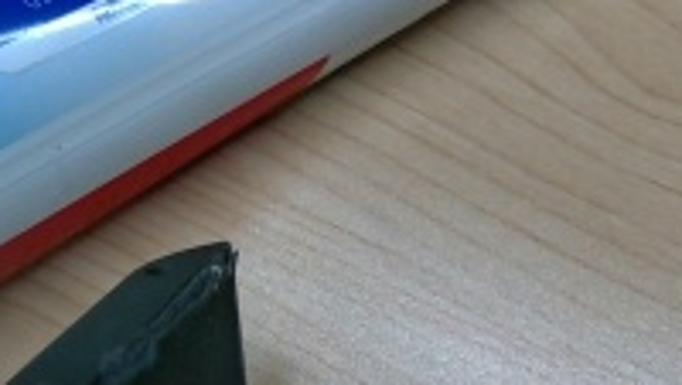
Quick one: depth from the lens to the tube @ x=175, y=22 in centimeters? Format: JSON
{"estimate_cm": 11.0}
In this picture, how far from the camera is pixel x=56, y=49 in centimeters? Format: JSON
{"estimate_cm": 10.6}
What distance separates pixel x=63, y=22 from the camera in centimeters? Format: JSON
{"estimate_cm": 10.7}
